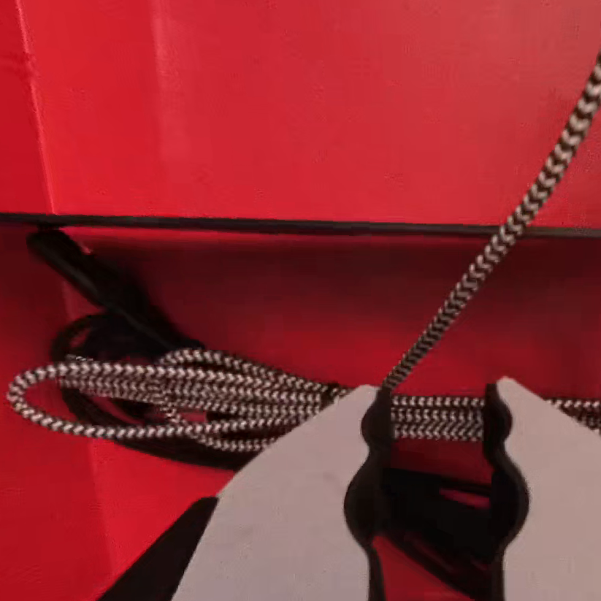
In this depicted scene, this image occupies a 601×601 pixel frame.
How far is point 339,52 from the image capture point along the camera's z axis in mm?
195

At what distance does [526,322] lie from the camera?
0.598ft

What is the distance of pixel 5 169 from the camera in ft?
0.699

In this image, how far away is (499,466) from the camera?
0.306ft
